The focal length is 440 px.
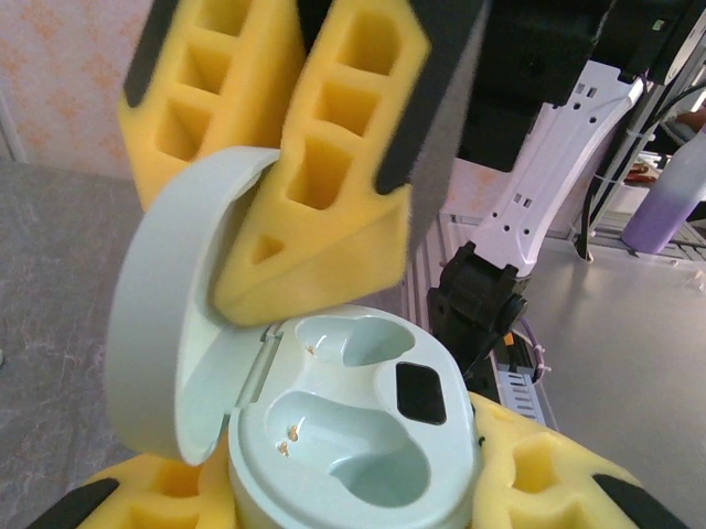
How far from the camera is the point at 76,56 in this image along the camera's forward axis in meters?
0.659

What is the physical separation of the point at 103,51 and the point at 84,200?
0.228 m

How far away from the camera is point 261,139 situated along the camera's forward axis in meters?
0.088

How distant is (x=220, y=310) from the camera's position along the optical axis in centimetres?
7.4

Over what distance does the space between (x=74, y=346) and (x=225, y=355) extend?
0.478 metres

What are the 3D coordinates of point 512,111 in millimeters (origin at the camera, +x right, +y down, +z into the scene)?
(42, -39, 110)

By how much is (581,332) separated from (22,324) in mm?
693

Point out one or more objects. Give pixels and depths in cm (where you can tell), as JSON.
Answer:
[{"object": "pale green charging case", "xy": [332, 380], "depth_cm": 7.5}, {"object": "small black window", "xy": [419, 392]}]

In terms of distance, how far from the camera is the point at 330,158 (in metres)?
0.075

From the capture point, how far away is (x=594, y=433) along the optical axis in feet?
1.553

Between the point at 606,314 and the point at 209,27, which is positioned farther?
the point at 606,314

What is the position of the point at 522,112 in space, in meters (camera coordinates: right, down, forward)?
(0.044, -0.039, 0.109)

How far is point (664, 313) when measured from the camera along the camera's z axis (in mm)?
651

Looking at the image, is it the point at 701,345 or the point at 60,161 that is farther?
the point at 60,161

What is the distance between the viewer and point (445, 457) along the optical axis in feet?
0.209

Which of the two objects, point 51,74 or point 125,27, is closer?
point 125,27

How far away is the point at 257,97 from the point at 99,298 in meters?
0.526

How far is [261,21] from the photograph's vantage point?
0.078 m
